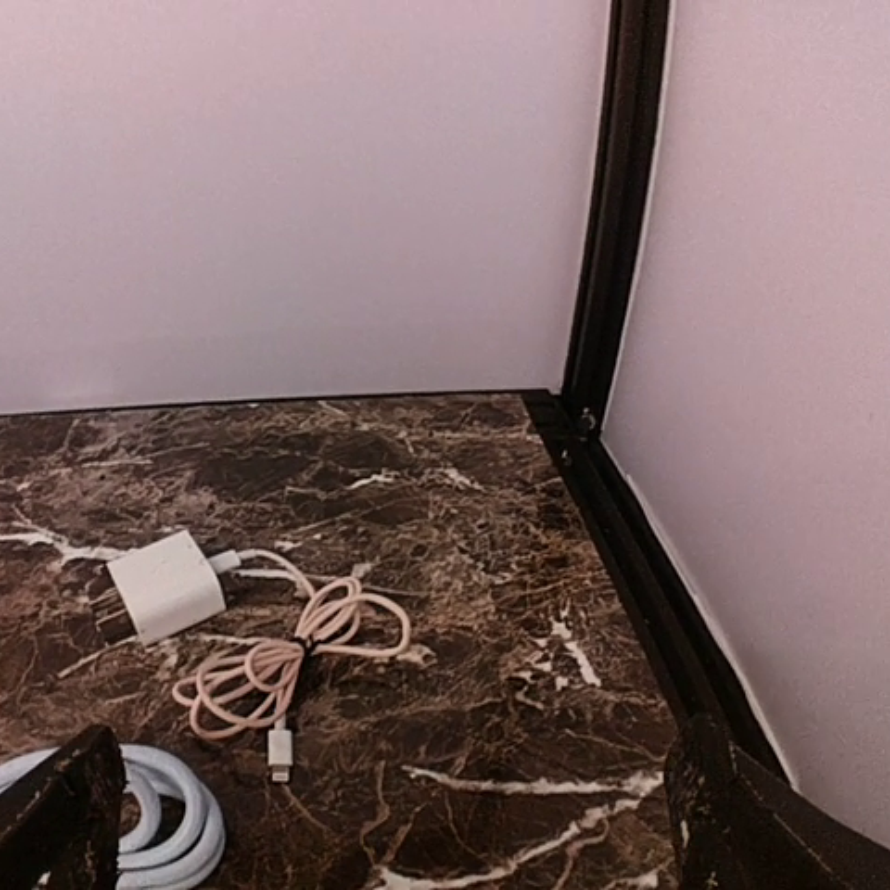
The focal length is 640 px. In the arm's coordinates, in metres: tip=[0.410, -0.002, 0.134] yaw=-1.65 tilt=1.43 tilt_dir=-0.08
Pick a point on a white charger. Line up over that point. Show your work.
White charger: pixel (171, 584)
Going straight down, the gripper lands: below the picture
Error right in the picture ≈ -0.093 m
Error up in the picture ≈ 0.132 m
Picture right, in the arm's axes = (cos(yaw), sin(yaw)) = (cos(-1.65), sin(-1.65)) = (-0.079, -0.997)
Picture up, in the arm's axes = (-sin(yaw), cos(yaw)) = (0.997, -0.079)
Move = error right × picture right + error up × picture up = -0.093 × (-0.079, -0.997) + 0.132 × (0.997, -0.079) = (0.139, 0.082) m
Target = tip + move = (0.410, -0.002) + (0.139, 0.082) = (0.549, 0.080) m
Distance to move = √(0.139² + 0.082²) = 0.161 m
Lined up already (within 0.02 m)? 0.161 ≥ 0.02, so no
